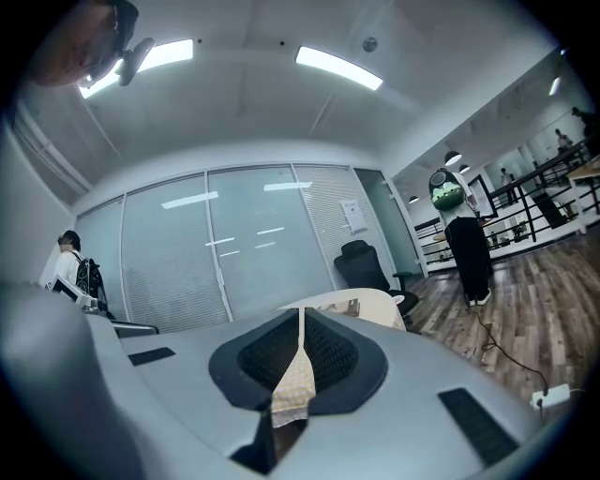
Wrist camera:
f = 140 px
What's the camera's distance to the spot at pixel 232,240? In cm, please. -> about 130.4 cm
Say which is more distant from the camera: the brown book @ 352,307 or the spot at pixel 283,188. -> the spot at pixel 283,188
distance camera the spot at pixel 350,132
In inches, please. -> about 100.7 in
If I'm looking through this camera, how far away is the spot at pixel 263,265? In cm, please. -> about 133.9 cm
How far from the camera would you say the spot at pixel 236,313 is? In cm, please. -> about 113.4 cm
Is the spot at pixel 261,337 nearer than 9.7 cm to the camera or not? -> yes
